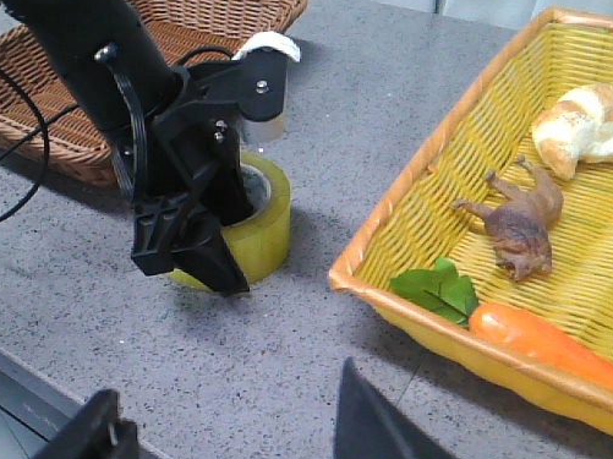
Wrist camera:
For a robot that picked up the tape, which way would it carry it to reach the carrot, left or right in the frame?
right
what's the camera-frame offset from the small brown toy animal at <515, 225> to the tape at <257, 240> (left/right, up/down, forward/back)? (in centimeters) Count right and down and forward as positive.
[-17.3, +0.9, +1.0]
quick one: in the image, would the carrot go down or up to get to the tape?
up
